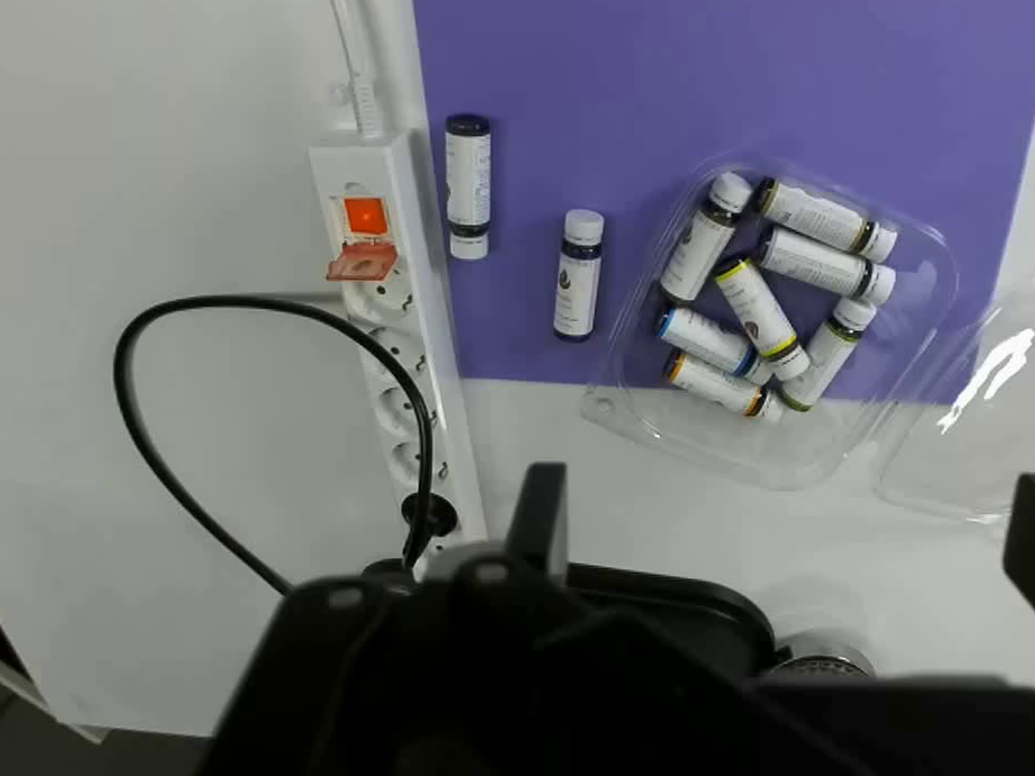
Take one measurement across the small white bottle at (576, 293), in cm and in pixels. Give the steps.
Real span ≈ 7.9 cm
Edges: (571, 341), (585, 210)
Span in the image = √((585 - 571)² + (341 - 210)²) = 132 px
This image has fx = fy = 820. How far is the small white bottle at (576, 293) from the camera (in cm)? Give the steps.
Distance from the camera = focal length · real span / span in the image = 820 · 7.9 / 132 = 49.1 cm
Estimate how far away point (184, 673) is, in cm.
76.8
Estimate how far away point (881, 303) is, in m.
0.474
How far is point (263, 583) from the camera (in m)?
0.689
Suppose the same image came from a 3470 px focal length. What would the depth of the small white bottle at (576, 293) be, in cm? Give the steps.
Distance from the camera = focal length · real span / span in the image = 3470 · 7.9 / 132 = 207.7 cm
